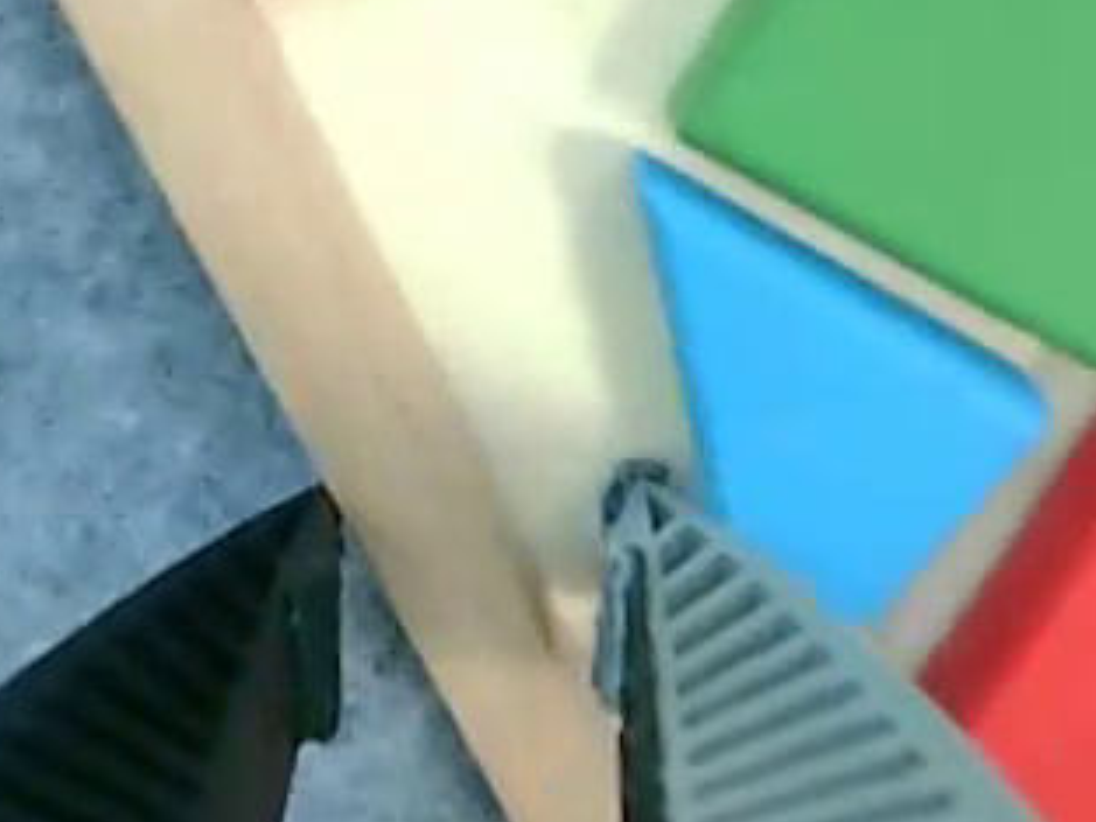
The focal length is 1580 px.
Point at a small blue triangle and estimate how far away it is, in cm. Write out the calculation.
Position in the image: (828, 400)
Opposite edges: (711, 502), (856, 275)
Size in the image = √((856 - 711)² + (502 - 275)²) = 269 px
True size ≈ 2.0 cm
Distance = focal length · true size / size in the image = 1580 · 2.0 / 269 = 11.7 cm
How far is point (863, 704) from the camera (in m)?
0.10
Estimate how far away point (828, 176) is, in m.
0.10
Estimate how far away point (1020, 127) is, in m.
0.10
